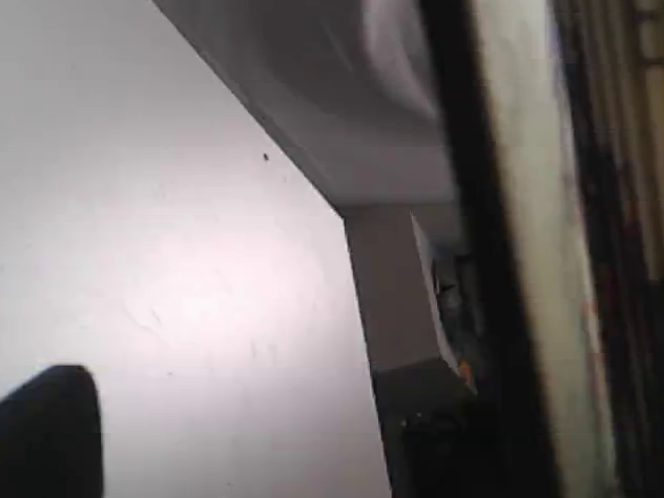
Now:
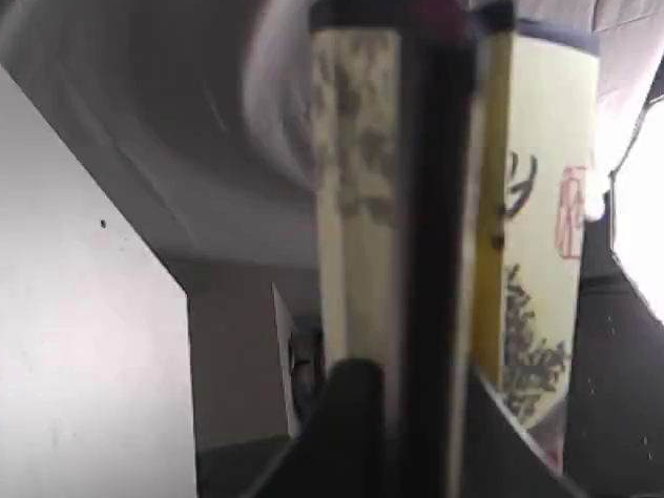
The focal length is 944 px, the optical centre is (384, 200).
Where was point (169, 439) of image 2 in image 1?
[346, 352]
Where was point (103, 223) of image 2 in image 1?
[265, 156]
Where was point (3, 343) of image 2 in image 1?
[201, 266]
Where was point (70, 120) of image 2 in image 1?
hidden
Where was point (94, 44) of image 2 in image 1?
out of view
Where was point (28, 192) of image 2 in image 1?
[202, 131]
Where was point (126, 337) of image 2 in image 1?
[298, 260]
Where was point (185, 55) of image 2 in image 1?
out of view
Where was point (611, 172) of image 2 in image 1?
out of view
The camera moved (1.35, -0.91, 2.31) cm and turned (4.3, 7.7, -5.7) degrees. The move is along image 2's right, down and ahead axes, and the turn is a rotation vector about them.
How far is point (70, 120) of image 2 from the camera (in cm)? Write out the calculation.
Match in image 1: hidden, so can't triangulate
Estimated depth ≈ 166.2 cm
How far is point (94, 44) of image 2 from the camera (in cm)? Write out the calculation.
Match in image 1: out of view, so can't triangulate
Estimated depth ≈ 151.1 cm
